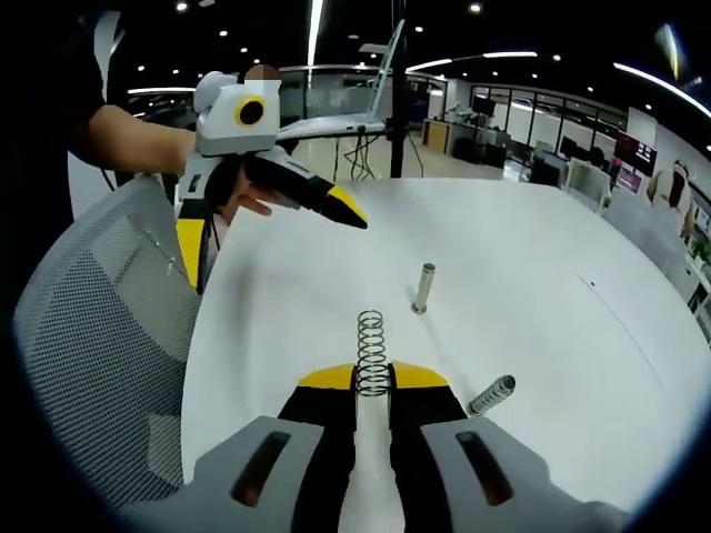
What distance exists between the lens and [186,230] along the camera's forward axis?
118 mm

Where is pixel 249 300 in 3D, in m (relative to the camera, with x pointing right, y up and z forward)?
(-0.131, -0.043, 0.244)

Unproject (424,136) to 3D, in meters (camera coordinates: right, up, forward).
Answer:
(1.459, 3.079, 5.003)

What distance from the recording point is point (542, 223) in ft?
1.425

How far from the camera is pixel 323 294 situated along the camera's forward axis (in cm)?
25.6

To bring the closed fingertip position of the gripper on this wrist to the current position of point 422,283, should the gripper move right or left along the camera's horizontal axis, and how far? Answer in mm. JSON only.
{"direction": "right", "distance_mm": 50}

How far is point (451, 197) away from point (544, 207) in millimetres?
327

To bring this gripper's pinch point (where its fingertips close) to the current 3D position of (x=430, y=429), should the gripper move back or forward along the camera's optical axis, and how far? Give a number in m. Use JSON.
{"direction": "back", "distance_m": 0.072}

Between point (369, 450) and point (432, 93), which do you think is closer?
point (369, 450)

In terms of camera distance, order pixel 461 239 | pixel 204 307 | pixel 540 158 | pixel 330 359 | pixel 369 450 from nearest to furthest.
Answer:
pixel 369 450
pixel 330 359
pixel 204 307
pixel 461 239
pixel 540 158

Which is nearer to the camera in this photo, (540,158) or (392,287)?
(392,287)

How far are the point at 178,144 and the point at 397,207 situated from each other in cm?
38.4

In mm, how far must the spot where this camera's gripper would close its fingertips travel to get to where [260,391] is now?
107

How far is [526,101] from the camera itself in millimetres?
3830

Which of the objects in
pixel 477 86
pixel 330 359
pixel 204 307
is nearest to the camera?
pixel 330 359

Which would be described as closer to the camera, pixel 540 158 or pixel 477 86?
pixel 540 158

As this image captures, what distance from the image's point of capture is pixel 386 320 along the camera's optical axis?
0.230m

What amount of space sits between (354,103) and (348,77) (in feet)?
2.622

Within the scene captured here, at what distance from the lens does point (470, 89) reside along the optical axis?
4.740 metres

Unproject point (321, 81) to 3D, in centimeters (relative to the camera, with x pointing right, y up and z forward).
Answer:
(-105.2, 443.9, 445.0)

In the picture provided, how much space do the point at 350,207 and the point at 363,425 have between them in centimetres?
18.5

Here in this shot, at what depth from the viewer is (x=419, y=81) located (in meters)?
4.775

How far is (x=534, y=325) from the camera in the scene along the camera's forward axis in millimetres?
215

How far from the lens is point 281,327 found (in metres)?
0.218

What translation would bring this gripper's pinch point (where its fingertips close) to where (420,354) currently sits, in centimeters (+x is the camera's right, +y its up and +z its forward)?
(4.6, -2.1, 7.2)

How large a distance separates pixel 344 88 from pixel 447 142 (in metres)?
2.786

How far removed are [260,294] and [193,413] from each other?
155mm
